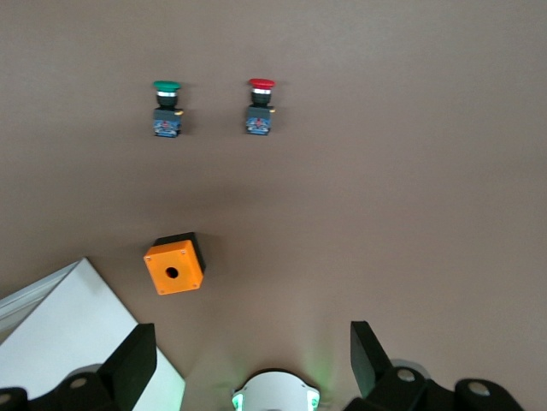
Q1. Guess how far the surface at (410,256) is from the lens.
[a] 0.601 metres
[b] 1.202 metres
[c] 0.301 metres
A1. [a] 0.601 metres

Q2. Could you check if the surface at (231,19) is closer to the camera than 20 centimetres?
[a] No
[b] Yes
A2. [a] No

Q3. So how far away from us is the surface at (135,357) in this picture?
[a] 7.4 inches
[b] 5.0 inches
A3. [b] 5.0 inches

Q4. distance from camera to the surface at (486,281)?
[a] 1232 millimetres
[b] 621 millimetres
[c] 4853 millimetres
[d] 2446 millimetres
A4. [b] 621 millimetres

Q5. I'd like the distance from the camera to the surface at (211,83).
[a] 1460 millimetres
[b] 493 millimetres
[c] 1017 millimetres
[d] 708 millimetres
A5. [b] 493 millimetres

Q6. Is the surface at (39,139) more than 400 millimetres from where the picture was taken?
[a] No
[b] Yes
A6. [b] Yes

